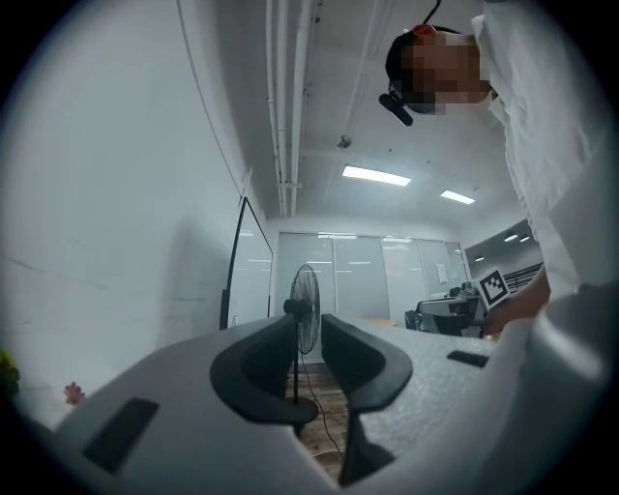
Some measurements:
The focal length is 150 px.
Pixel (417,249) is at a depth of 3.13 m.
The distance between the lens and pixel (419,131) is 1.93 m.
Of pixel (209,311) and pixel (398,266), the one in front from the camera's view is pixel (209,311).
The camera depth at pixel (295,161) is 1.75 m.
The depth of pixel (250,131) is 1.51 m.
The distance between the lens and pixel (342,186) is 3.24 m.
Straight-line distance, pixel (419,131) to pixel (250,131): 2.99 m.
